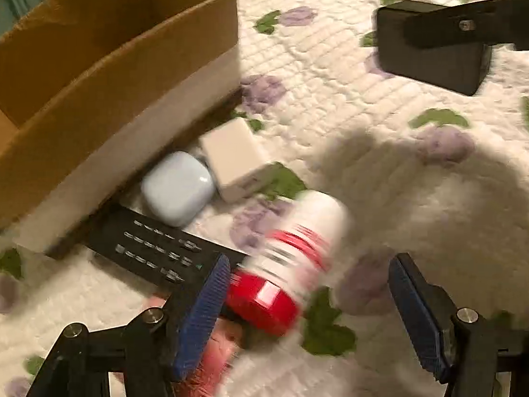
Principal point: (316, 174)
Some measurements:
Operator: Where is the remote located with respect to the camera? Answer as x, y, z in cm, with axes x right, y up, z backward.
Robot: -10.0, -4.2, -16.4
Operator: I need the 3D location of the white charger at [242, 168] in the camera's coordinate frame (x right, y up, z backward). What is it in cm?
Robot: -4.3, 0.9, -19.2
